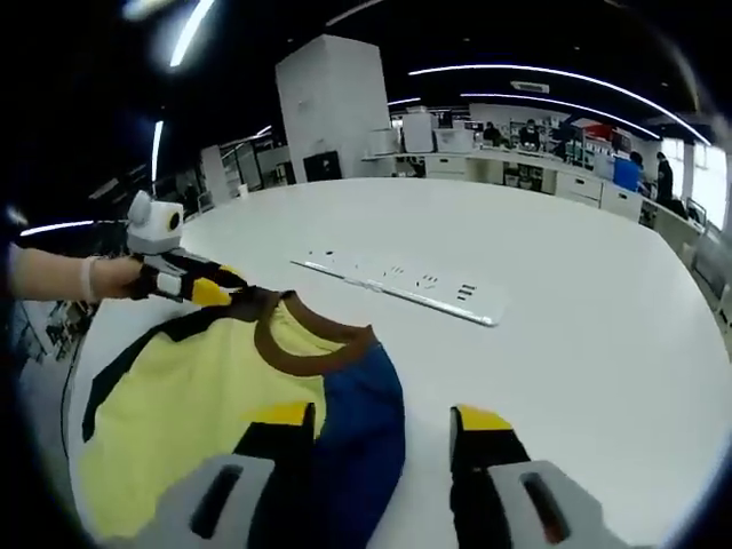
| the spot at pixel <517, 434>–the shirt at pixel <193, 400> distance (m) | 0.246 |
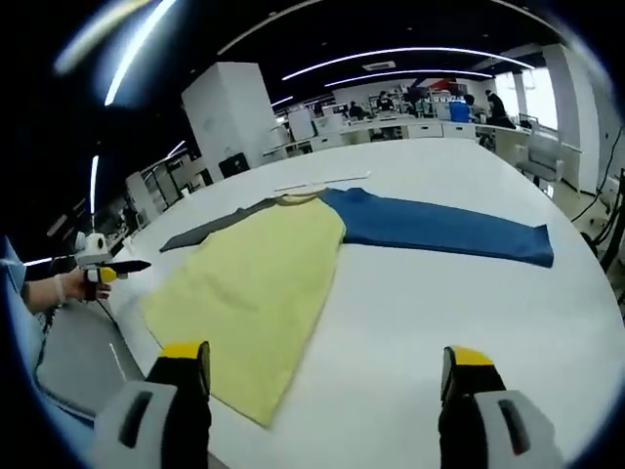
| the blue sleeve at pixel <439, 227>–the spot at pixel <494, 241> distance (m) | 0.080 |
